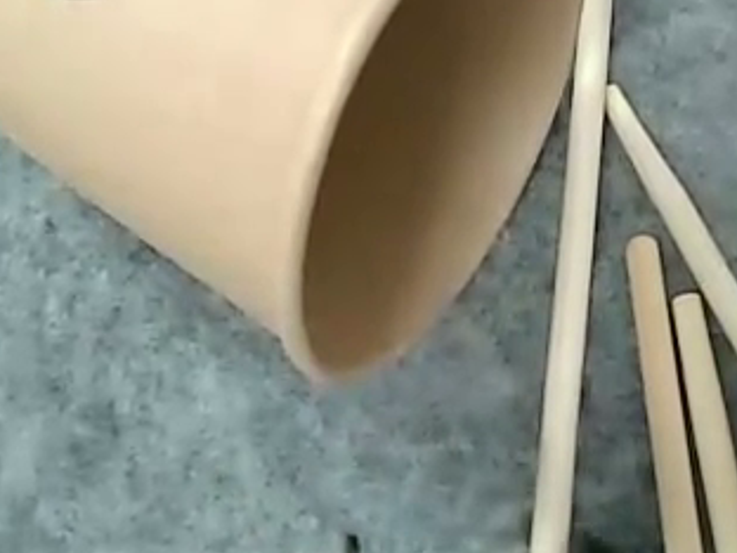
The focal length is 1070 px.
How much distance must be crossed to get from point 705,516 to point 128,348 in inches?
3.76

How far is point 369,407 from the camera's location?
0.559ft

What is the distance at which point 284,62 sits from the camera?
0.11 metres

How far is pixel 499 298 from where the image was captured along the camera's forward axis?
6.78 inches

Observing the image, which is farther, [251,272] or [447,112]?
[447,112]

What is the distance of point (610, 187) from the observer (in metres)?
0.17

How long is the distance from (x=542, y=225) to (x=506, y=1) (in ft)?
0.11

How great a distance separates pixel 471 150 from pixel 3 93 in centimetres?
6.9

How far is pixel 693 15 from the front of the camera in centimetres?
18.1

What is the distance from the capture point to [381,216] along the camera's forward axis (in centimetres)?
17.1

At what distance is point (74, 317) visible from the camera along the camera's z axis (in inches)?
7.04

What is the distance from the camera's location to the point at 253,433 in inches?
6.75

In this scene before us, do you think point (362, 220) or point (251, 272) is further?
point (362, 220)

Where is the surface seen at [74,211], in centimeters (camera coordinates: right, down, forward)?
(-4.8, -1.0, 18.3)

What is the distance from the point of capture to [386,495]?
16.7 cm

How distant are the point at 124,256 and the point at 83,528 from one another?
1.75 inches

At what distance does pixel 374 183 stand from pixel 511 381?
0.04 meters

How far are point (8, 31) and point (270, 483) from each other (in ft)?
0.25

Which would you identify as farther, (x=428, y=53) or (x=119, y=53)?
(x=428, y=53)

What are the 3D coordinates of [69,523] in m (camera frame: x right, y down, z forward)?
(-0.047, 0.039, 0.172)

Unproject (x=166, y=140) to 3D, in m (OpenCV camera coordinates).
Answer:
(-0.022, -0.015, 0.124)
